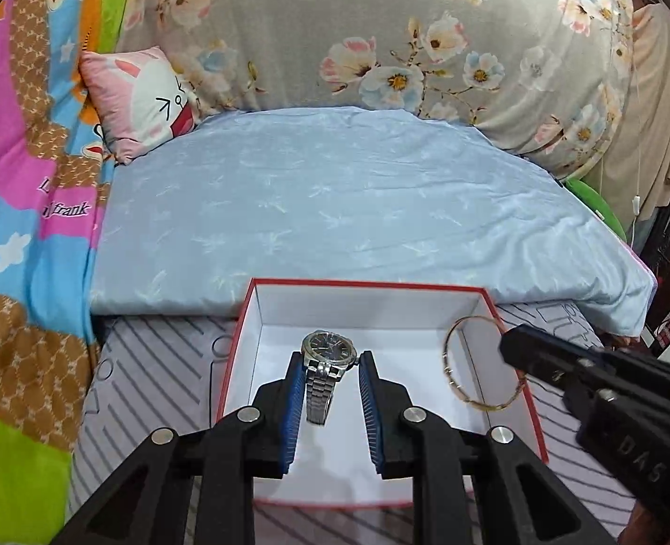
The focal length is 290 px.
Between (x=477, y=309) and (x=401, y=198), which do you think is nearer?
(x=477, y=309)

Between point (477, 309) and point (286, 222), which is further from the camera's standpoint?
point (286, 222)

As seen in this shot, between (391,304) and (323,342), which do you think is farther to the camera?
(391,304)

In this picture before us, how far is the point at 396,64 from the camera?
76.3cm

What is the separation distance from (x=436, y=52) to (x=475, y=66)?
0.155m

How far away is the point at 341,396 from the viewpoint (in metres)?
0.241

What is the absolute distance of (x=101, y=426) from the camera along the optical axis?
175mm

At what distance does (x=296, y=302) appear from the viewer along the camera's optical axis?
0.270 metres

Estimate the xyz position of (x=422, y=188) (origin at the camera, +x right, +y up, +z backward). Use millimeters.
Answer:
(161, 156, -506)

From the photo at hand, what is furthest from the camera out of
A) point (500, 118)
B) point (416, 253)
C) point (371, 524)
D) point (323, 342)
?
point (500, 118)

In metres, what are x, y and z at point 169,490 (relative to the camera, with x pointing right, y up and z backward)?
(-0.038, -0.050, -0.044)

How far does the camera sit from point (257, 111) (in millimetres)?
838

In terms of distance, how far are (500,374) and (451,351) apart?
0.070 meters

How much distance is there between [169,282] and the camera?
0.275m

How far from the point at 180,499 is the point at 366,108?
1069 millimetres

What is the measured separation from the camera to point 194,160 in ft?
1.762

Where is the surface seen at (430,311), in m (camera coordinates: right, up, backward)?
(0.101, -0.041, -0.292)

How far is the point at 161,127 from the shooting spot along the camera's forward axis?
0.605 metres

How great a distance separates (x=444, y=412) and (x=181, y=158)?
665 millimetres

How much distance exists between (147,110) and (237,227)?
0.538 meters

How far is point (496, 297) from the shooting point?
32.0cm

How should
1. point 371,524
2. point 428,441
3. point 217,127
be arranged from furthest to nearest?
point 217,127, point 371,524, point 428,441

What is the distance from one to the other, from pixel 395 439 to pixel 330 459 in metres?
0.165
